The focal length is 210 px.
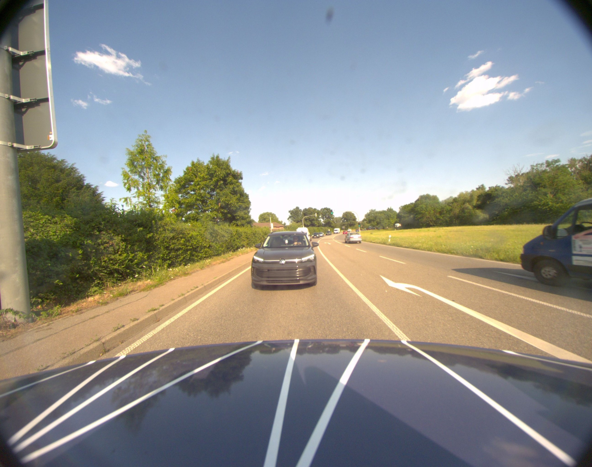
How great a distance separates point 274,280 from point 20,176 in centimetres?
1484

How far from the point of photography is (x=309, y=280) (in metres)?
5.42

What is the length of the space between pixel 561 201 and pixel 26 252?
6838 cm

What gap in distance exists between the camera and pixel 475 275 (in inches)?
278

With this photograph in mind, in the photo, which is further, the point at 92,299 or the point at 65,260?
the point at 92,299

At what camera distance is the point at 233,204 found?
2108 cm

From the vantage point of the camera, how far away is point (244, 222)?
22.9 meters

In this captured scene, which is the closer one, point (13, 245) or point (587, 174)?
point (13, 245)

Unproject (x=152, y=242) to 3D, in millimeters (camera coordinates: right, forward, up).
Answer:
(-5200, 7489, -225)

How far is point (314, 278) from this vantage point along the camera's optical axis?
5.72m

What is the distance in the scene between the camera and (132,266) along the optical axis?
6251mm

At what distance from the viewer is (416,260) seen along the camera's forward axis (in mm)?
10542

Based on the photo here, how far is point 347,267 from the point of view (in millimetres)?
9606

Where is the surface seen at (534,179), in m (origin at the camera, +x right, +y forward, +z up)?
(55.31, 48.42, 13.14)

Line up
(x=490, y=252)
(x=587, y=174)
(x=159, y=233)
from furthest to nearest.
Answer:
1. (x=587, y=174)
2. (x=490, y=252)
3. (x=159, y=233)

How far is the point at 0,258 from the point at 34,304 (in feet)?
4.56

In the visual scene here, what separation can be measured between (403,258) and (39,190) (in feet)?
66.5

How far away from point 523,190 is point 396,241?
6026 cm

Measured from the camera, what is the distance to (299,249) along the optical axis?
7.62 metres

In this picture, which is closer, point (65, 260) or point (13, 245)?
point (13, 245)

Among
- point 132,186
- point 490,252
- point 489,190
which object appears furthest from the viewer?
point 489,190

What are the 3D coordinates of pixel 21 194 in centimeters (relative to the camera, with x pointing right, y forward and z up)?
(-1380, 1042, 205)

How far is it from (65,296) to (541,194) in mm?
70875
